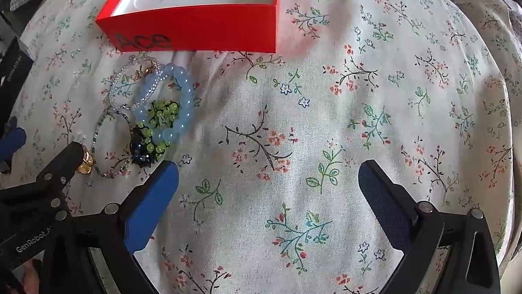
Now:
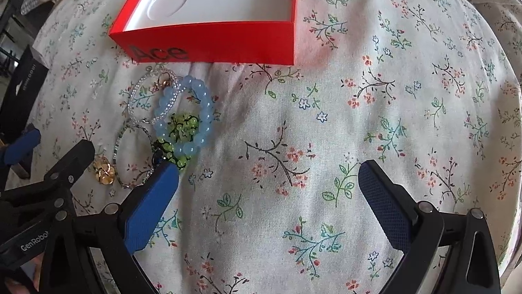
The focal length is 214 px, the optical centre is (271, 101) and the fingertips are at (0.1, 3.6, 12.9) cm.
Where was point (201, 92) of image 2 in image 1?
[182, 79]
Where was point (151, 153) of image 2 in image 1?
[130, 139]
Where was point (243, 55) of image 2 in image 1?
[225, 42]
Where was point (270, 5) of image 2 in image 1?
out of view
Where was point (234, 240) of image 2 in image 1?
[214, 229]
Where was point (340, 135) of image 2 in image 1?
[323, 121]
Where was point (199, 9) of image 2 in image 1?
out of view
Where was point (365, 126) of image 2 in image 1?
[348, 113]
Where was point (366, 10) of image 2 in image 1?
[348, 5]
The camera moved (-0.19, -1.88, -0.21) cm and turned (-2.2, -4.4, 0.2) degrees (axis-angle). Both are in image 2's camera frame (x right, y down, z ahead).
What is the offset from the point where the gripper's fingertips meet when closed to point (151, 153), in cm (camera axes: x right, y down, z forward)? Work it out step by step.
In image 1: (130, 139)
Lens distortion: large, but it mostly cancels out here
Corrected for the turn = (130, 139) rotated by (2.2, 4.4, -0.2) degrees = (153, 129)
Disparity in y = 129 - 153 = -24 px
Pixels from centre = 129 - 101 = 28 px
Depth = (focal length * move down - pixels from centre * move ahead) / disparity = (214 * (-1.88) - 28 * (-0.21)) / (-24) = (-402.32 - (-5.88)) / (-24) = -396.44 / (-24) = 16.5 cm
Right of the camera: about -10.6 cm
Down from the camera: about 4.6 cm
Offset = (right, down, depth) - fingertips = (-10.6, 4.6, 16.5) - (0.1, 3.6, 12.9) = (-10.7, 1.0, 3.6) cm
If I closed now, would that point be between the fingertips? no
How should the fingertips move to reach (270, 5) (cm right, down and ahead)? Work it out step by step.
In image 1: out of view, so can't triangulate
Estimated depth: about 17.0 cm
Right of the camera: about -0.1 cm
Down from the camera: about -8.2 cm
Offset = (right, down, depth) - fingertips = (-0.1, -8.2, 17.0) - (0.1, 3.6, 12.9) = (-0.2, -11.8, 4.1) cm
If I closed now, would that point be between the fingertips? no
